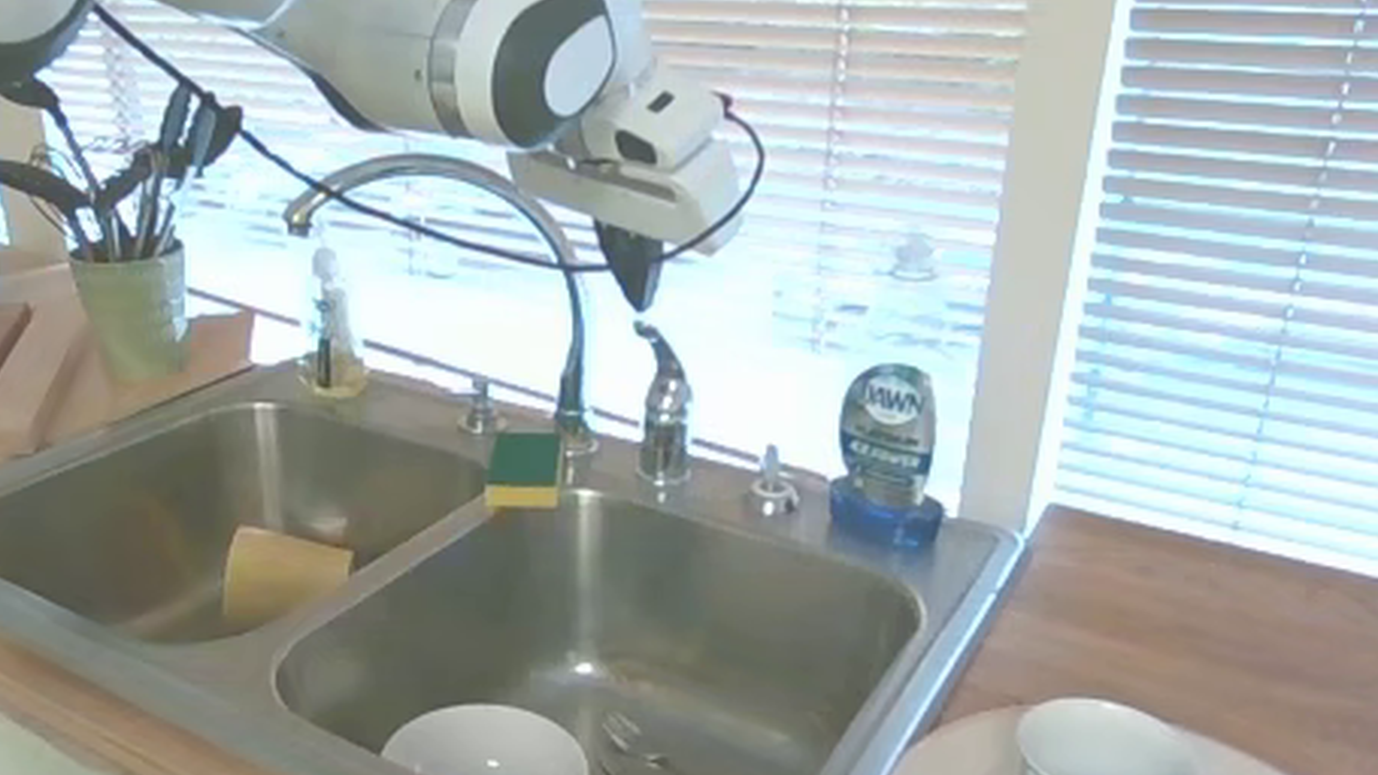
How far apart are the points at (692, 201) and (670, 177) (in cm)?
2.1
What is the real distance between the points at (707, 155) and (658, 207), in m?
0.052
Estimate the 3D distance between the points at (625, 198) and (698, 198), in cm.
7.4
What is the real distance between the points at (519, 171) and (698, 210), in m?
0.183
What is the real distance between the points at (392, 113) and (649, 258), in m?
0.252
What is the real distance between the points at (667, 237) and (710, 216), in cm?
4.9
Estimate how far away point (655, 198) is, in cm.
81.9
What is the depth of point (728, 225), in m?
0.810
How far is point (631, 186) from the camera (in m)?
0.830
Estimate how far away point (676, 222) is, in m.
0.817
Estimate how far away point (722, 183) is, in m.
0.792
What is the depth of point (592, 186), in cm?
85.8
